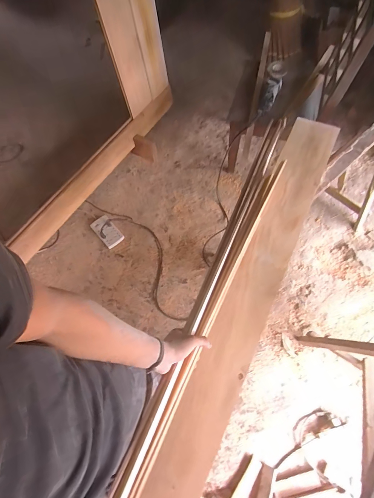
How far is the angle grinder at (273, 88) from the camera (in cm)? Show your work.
Edges: (279, 60), (266, 112)
True size ~ 25.7 cm
Size in the image = sqrt((279 - 266)**2 + (112 - 60)**2) = 54 px
Focal length ~ 280 px
Distance = focal length * true size / size in the image = 280 * 25.7 / 54 = 133.3 cm
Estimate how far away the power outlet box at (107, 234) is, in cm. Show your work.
Edges: (96, 219), (117, 244)
True size ~ 19.2 cm
Size in the image = sqrt((117 - 96)**2 + (244 - 219)**2) = 33 px
Distance = focal length * true size / size in the image = 280 * 19.2 / 33 = 162.9 cm
